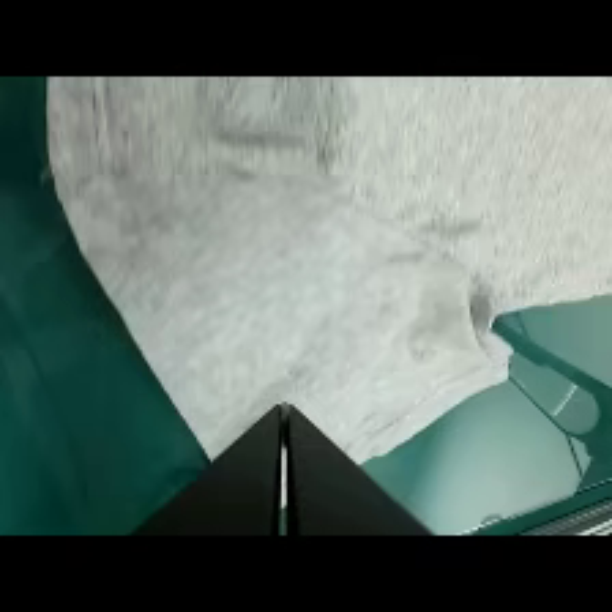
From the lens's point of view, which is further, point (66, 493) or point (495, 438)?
point (495, 438)

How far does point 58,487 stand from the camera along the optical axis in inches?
11.09

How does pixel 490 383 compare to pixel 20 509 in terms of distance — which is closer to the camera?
pixel 20 509

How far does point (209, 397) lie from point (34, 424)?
0.239 ft

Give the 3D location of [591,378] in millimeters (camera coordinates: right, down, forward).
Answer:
(203, 41, 435)

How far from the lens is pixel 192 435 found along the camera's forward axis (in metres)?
0.301

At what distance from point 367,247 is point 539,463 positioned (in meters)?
0.265

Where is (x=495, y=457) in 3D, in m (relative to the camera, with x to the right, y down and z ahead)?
(0.138, 0.093, 0.431)

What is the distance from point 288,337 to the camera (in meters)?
0.292

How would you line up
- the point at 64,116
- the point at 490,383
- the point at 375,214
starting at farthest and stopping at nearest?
the point at 490,383
the point at 375,214
the point at 64,116

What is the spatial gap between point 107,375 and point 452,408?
0.206 m

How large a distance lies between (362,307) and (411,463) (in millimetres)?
133

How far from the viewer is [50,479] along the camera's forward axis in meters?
0.277

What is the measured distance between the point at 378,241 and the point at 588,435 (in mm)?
290

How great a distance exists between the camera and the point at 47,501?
28.3cm

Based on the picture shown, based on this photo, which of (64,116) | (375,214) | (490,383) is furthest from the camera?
(490,383)

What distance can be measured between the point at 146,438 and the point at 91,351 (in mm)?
56

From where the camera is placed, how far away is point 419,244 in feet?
0.975

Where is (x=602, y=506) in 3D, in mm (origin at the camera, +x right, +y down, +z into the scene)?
(266, 160, 552)

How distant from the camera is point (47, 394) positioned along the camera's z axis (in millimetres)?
255

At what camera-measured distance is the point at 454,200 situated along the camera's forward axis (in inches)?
11.53

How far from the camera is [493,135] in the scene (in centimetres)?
28.2
